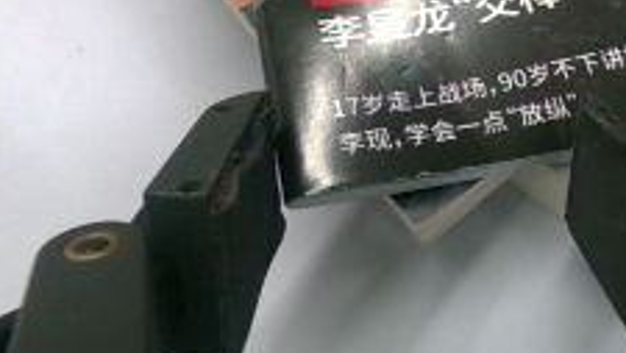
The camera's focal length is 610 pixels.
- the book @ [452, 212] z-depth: 9.9 centimetres
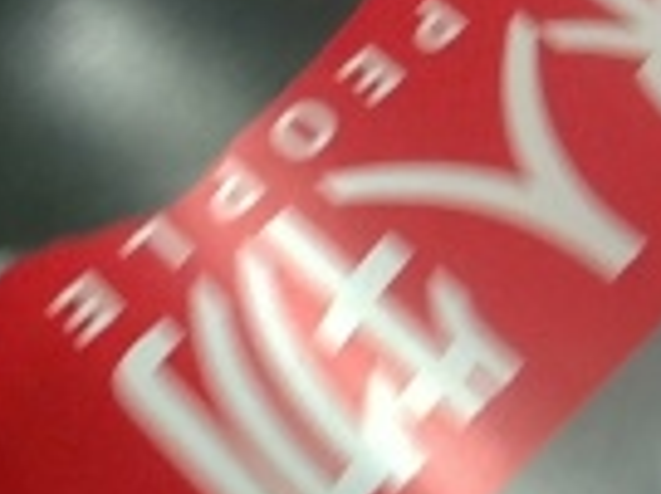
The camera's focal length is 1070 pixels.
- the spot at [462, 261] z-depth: 9.3 centimetres
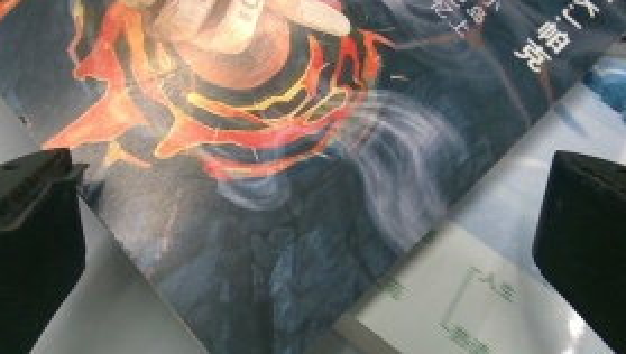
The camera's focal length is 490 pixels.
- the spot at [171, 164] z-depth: 9.6 centimetres
